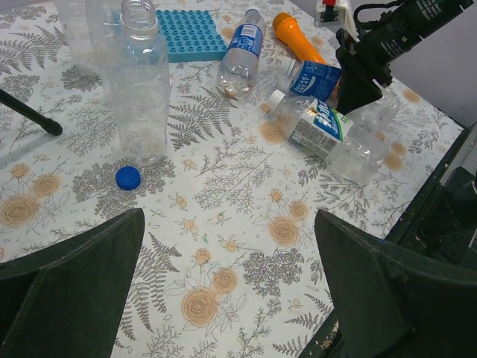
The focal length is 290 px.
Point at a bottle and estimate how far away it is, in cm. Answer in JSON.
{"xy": [237, 74], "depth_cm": 49.4}
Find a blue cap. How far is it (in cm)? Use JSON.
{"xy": [128, 177], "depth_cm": 37.4}
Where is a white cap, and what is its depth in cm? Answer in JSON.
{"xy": [277, 96], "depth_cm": 46.3}
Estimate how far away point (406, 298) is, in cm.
7.2
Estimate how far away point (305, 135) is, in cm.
44.8
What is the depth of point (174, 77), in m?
0.502
